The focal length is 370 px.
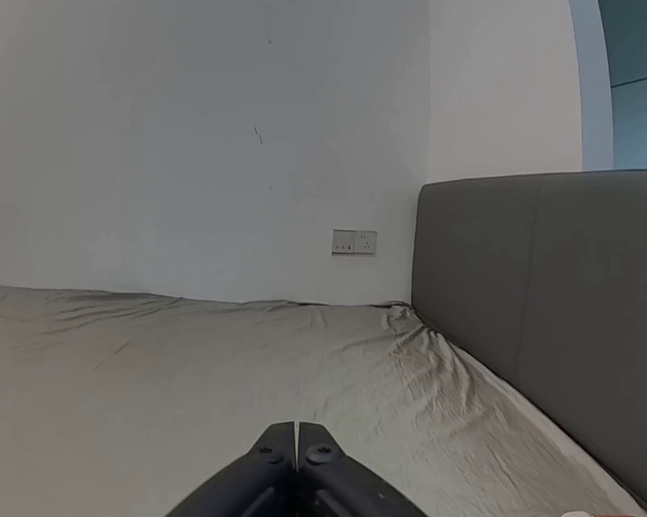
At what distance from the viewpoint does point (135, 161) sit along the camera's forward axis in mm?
1276

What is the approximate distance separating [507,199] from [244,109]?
98.4 centimetres

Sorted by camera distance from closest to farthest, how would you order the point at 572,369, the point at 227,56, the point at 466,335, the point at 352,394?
the point at 572,369
the point at 352,394
the point at 466,335
the point at 227,56

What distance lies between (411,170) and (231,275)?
818 mm

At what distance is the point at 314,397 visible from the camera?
2.422ft

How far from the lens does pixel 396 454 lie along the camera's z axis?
555 millimetres

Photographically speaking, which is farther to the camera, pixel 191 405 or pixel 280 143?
pixel 280 143

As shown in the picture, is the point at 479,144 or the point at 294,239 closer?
the point at 479,144

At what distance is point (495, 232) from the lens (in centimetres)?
86.2

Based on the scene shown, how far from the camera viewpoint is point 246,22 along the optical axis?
1.250 m

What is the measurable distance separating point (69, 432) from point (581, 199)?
999mm

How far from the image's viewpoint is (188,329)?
105.8 centimetres

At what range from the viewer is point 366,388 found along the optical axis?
0.786 m

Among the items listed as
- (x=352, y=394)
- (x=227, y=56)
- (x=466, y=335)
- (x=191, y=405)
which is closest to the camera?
(x=191, y=405)

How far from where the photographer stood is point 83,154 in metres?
1.238

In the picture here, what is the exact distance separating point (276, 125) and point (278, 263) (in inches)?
20.78

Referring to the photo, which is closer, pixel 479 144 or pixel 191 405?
pixel 191 405

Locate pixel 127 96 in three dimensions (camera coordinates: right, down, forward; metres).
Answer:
(-0.766, -0.649, 1.232)

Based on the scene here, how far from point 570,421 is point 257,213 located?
1188 mm

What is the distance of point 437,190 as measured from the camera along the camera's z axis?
121.8 centimetres

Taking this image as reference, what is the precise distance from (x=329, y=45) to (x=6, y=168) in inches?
58.48

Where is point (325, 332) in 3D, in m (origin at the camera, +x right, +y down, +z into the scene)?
(0.007, 0.231, 1.134)

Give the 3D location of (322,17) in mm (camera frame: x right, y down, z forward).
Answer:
(8, -970, 1285)
